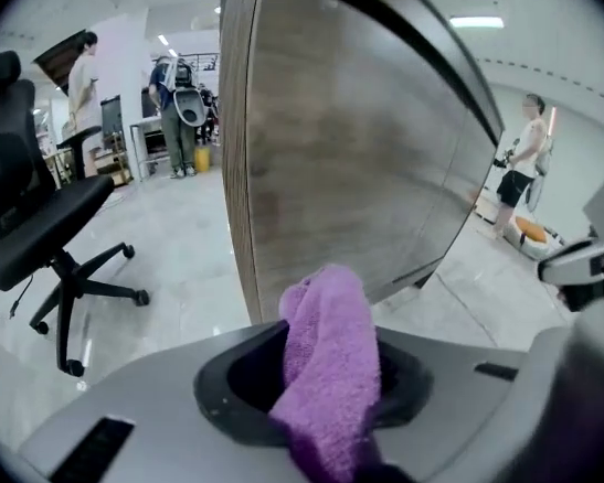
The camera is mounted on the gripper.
If I'm looking through this camera, how far away is the spot at pixel <292, 246>?

about 7.8 inches

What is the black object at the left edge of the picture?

An office chair on wheels

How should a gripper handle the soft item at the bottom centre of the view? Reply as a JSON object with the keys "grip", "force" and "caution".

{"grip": "pinch a bunched fold of the fabric", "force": "light but firm enough to stop it slipping", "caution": "keep loose ends from catching on nearby parts"}

For my depth test, please say which of the wooden cabinet at pixel <358, 170> and the spot at pixel <255, 290> is the farther object.

the spot at pixel <255, 290>

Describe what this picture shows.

A wide-angle view of a bright indoor workspace shows a purple cloth close to the camera, a large brown wood-look panel behind it, a black swivel chair, and several people standing in the background.

